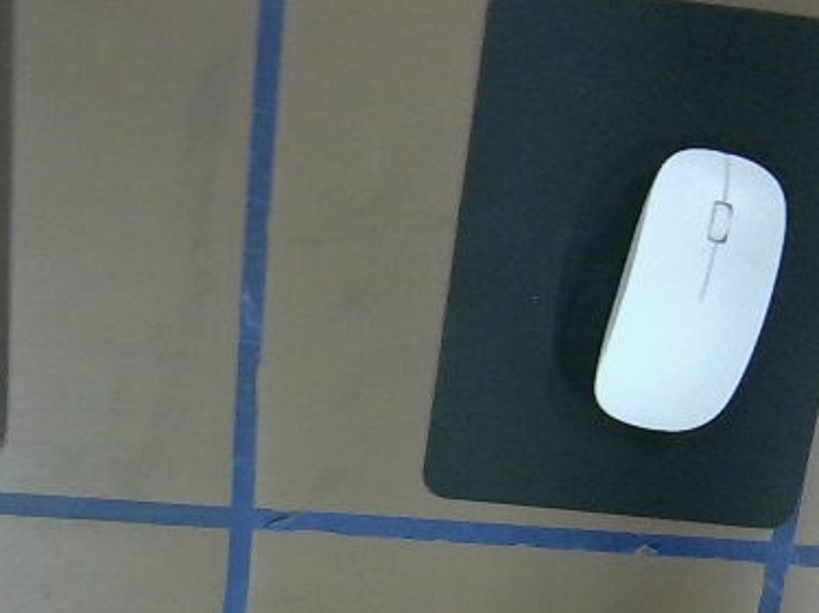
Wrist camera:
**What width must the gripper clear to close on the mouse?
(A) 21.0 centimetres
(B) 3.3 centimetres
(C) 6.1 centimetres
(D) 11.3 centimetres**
C

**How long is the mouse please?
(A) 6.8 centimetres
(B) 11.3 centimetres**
B

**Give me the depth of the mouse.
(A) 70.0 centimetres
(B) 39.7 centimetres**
B

